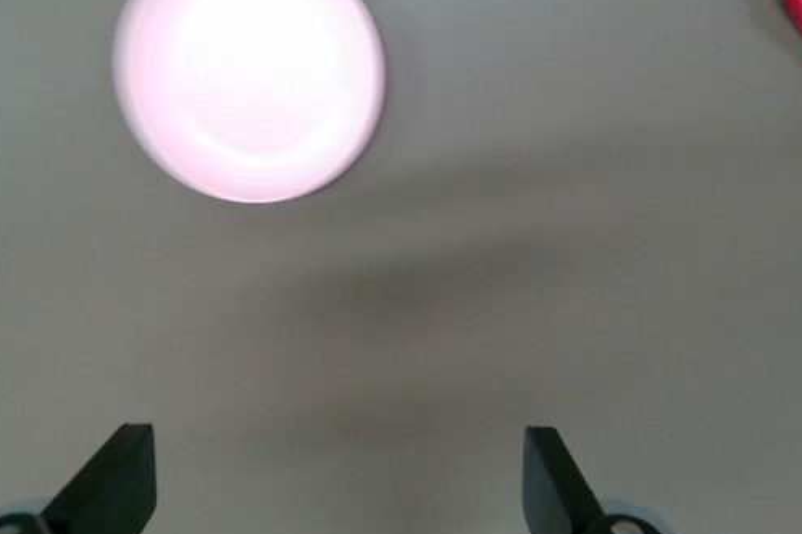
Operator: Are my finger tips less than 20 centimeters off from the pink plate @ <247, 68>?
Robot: No
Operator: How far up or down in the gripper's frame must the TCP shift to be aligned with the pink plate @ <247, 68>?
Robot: Up: 13.8 centimeters
